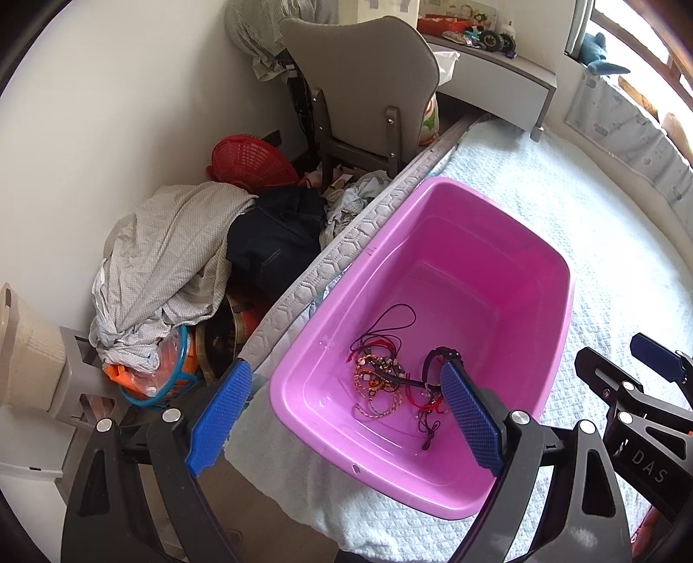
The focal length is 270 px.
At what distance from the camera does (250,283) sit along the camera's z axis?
28.16 inches

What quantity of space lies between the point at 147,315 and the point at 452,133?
1.094 metres

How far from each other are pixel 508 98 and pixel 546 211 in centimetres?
37.9

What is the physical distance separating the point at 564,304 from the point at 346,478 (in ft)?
1.280

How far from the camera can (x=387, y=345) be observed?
1.367 ft

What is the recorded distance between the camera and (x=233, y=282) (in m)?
0.714

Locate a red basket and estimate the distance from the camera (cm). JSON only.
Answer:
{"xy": [249, 163], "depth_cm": 78.3}

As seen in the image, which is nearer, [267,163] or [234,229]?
[234,229]

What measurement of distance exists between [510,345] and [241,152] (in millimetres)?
924

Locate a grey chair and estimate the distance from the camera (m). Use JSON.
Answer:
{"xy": [360, 82], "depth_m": 0.535}

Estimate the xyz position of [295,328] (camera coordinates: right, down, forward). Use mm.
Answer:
(-86, 65, 433)

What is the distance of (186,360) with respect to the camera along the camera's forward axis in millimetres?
657

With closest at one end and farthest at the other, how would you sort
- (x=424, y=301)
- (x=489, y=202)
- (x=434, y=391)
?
(x=489, y=202) → (x=434, y=391) → (x=424, y=301)

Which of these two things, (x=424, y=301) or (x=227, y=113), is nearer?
(x=424, y=301)

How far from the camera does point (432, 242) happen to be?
1.390 feet

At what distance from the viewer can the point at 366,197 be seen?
0.735 metres

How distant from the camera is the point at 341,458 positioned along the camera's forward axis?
19.4 centimetres

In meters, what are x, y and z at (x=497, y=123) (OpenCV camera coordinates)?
(0.523, -0.580, 0.681)

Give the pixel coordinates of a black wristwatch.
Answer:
[438,364]

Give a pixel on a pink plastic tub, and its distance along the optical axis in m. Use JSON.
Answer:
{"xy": [559, 329], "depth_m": 0.236}

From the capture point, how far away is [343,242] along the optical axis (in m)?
0.526

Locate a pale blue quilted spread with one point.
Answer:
[615, 243]
